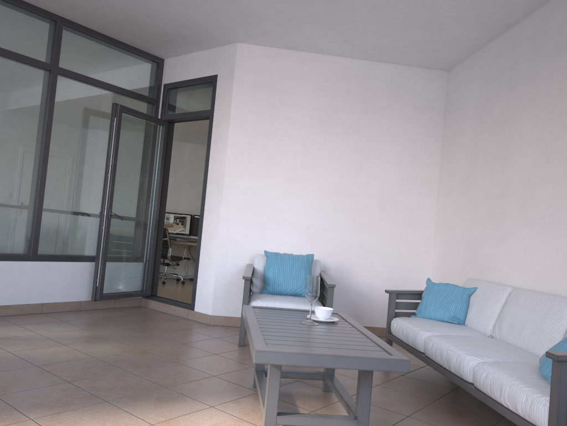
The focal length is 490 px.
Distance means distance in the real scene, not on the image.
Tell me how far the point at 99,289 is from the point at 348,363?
3480 mm

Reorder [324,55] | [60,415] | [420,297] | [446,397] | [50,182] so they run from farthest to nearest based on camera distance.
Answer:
1. [324,55]
2. [50,182]
3. [420,297]
4. [446,397]
5. [60,415]

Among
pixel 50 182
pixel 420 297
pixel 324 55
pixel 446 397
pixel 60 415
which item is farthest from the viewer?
pixel 324 55

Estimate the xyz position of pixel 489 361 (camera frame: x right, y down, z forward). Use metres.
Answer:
(1.13, 0.81, 2.68)

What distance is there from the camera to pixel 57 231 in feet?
16.1

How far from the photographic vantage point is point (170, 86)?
569cm

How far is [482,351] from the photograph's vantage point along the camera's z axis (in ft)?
9.51

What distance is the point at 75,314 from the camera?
4.88 metres

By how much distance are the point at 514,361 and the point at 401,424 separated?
0.71m

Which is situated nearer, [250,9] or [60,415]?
[60,415]

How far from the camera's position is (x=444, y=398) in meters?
3.26

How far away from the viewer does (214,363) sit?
358cm

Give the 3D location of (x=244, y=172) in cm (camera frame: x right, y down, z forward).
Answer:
(-40, -42, 504)

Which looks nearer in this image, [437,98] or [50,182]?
[50,182]

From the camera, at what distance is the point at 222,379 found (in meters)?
3.23

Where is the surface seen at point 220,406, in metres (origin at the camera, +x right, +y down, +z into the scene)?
(-0.35, 1.08, 2.73)

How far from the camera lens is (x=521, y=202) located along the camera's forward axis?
3.79 m

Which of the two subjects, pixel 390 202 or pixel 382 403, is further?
pixel 390 202

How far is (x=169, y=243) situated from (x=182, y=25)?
4.67 meters

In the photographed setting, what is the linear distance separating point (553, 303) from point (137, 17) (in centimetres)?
423

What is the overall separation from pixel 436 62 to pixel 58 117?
3.88 m

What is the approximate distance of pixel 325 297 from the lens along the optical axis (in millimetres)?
4584

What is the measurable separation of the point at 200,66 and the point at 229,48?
1.46 feet
